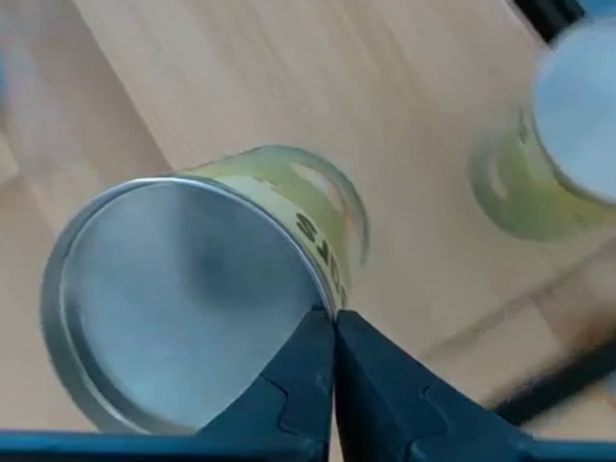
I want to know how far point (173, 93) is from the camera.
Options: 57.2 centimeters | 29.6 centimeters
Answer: 29.6 centimeters
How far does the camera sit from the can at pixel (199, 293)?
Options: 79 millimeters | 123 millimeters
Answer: 123 millimeters
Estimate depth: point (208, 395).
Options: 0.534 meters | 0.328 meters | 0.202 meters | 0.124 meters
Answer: 0.124 meters
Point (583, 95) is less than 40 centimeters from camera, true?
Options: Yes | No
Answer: Yes
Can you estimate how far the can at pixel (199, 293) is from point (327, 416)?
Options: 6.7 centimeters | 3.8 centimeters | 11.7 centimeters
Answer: 6.7 centimeters
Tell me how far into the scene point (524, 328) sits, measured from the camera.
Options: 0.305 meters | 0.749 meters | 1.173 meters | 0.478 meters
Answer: 0.305 meters
